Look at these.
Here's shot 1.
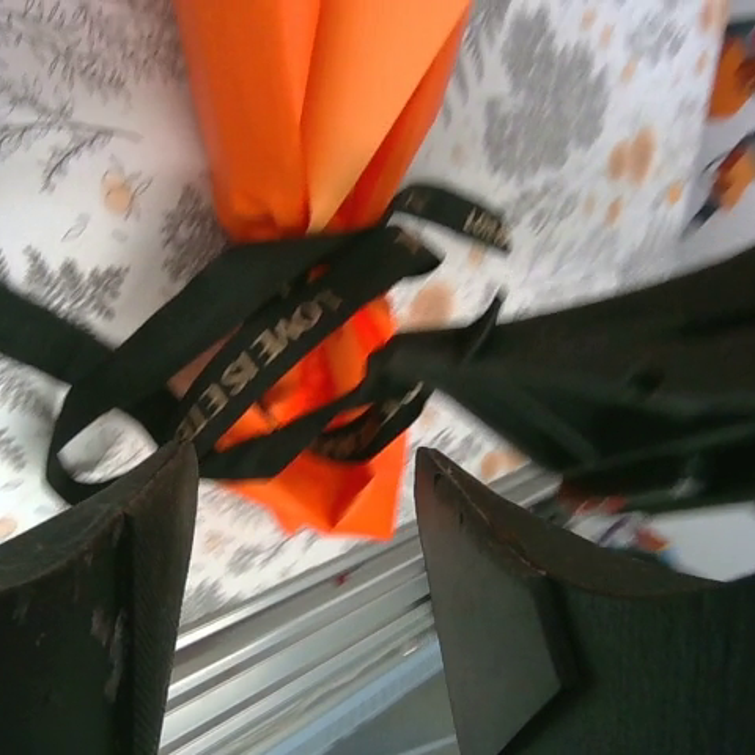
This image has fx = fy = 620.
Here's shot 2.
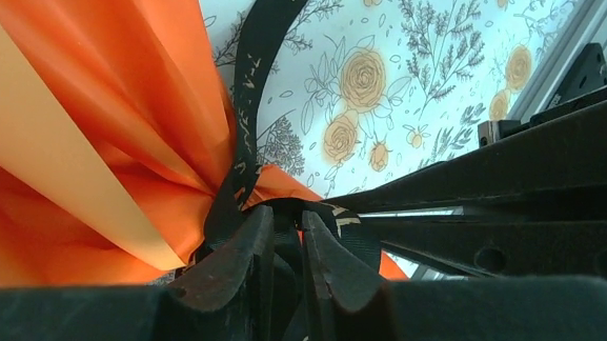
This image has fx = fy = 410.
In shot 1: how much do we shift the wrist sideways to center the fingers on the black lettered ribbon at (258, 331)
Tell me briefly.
1.7 centimetres to the left, more or less.
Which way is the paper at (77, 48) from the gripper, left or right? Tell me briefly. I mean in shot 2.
I'm going with left.
